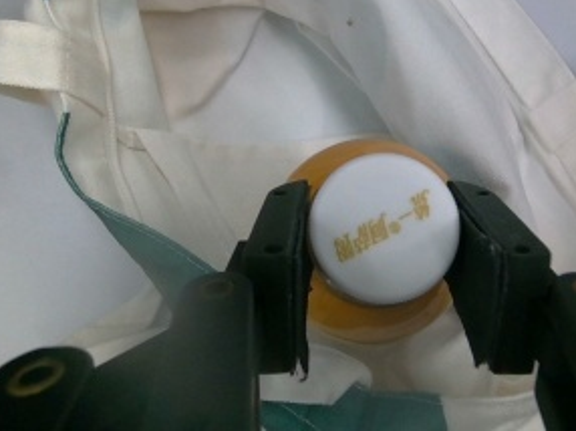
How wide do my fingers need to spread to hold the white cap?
0.030 m
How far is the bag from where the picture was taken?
0.249 m
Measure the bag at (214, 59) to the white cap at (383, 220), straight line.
0.196 m
